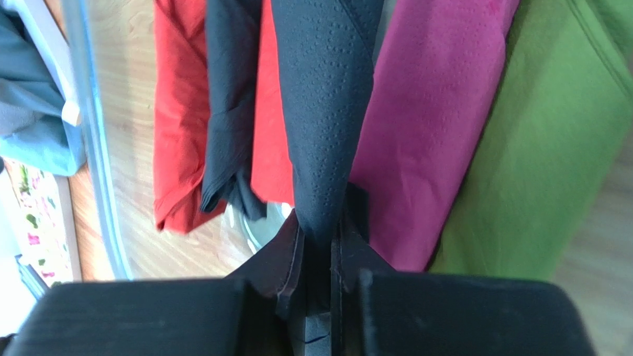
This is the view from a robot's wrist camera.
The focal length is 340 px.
**Give a pixel on a magenta roll, and its distance along the optical axis in inches.**
(435, 108), 4.7 inches

**Where in the image do you see a green roll, and how far from the camera (in inches)?**
(553, 123), 3.8 inches

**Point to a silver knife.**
I can't spot any silver knife.

